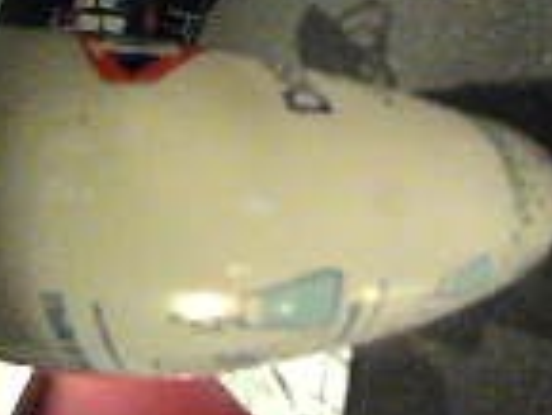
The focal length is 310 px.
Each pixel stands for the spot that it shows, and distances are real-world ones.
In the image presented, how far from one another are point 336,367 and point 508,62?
0.663ft

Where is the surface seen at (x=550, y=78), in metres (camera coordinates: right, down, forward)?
(0.094, -0.039, 0.072)

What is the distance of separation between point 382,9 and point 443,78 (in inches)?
2.30

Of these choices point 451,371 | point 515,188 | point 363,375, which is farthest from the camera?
point 363,375

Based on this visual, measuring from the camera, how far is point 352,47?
0.531 ft

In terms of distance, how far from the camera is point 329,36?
0.180 meters

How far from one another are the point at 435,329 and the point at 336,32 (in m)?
0.180

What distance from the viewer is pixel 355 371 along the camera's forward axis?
0.186 m

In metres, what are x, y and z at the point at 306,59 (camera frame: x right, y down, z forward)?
(0.020, -0.106, 0.206)

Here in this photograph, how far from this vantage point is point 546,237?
6.4 cm

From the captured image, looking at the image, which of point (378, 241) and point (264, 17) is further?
point (264, 17)

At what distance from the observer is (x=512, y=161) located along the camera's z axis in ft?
0.188

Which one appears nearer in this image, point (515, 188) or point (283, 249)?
point (283, 249)

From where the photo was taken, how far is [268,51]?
260mm

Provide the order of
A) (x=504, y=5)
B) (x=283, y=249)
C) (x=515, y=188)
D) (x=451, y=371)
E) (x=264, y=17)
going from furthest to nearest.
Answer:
1. (x=264, y=17)
2. (x=451, y=371)
3. (x=504, y=5)
4. (x=515, y=188)
5. (x=283, y=249)

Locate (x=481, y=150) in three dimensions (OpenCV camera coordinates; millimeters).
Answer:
(41, -10, 53)

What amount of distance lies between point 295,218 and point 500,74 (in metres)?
0.111

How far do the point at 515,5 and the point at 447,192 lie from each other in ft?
0.325

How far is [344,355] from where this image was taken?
189 mm

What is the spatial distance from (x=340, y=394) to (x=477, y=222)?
19.9 centimetres

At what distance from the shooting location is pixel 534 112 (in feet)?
0.262

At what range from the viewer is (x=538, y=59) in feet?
0.241

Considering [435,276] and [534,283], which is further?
[534,283]
